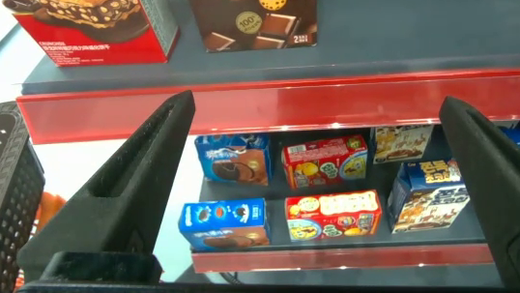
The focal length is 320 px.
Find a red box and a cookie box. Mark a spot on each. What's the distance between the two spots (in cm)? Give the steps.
Red box: at (332, 216), depth ≈ 45.9 cm
Cookie box: at (219, 224), depth ≈ 45.2 cm
Difference across the image ≈ 16.2 cm
Depth difference = 45.9 - 45.2 = 0.7 cm
Total distance = √(difference across the image² + depth difference²) = √(16.2² + 0.7²) = 16.2 cm
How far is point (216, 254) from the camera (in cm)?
49.5
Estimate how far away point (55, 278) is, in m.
0.058
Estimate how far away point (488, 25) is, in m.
0.247
